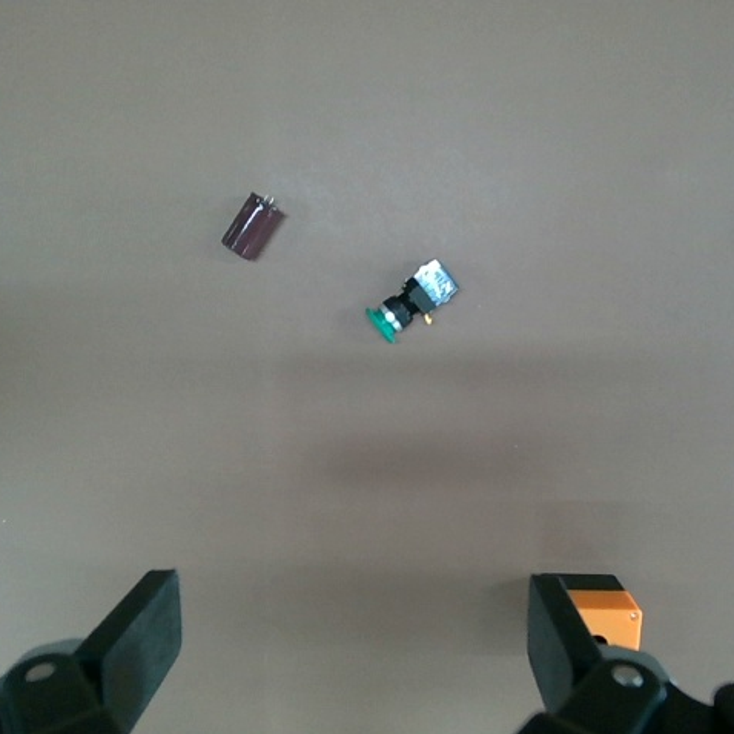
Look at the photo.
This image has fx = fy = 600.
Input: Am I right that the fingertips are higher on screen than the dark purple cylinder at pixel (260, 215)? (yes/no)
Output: no
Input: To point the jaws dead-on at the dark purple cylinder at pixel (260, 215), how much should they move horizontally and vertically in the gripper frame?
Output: left 103 mm, then up 151 mm
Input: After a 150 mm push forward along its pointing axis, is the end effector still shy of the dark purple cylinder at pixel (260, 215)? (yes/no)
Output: yes
